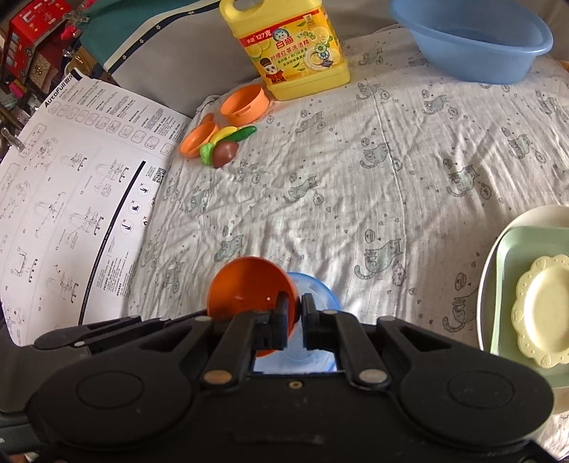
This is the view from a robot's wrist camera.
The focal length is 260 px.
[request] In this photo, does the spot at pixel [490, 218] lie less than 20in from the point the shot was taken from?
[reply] yep
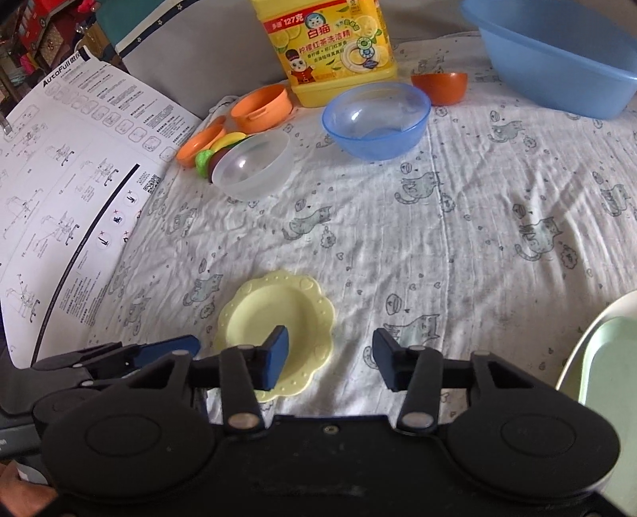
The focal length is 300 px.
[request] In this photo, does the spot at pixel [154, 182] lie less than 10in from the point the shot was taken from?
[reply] nope
